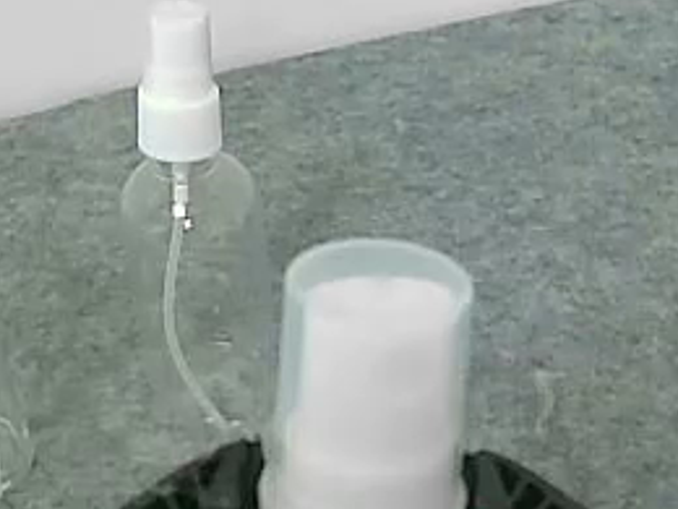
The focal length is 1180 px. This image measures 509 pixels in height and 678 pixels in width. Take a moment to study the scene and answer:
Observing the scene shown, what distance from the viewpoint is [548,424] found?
34.1cm

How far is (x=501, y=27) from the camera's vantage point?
0.489 m

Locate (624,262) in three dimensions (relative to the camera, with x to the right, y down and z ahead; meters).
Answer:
(0.094, 0.003, 0.384)

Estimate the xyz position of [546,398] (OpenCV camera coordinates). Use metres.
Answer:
(0.062, 0.043, 0.348)

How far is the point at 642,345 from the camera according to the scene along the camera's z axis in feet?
1.183

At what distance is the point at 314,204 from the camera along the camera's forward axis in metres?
0.413

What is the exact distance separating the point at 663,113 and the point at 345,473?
35.8cm

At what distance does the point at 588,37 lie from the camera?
484 millimetres

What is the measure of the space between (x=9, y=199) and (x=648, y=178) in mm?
230

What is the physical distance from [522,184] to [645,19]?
0.123 m

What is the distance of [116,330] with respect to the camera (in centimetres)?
38.3

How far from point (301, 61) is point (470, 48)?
2.77 inches

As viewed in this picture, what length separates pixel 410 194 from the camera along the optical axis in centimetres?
41.5

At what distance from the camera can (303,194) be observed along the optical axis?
1.372ft

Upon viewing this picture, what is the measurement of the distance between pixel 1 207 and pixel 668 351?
9.29 inches

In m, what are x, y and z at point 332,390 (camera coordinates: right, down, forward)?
(-0.001, 0.013, 0.115)

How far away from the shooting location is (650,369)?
35.4cm
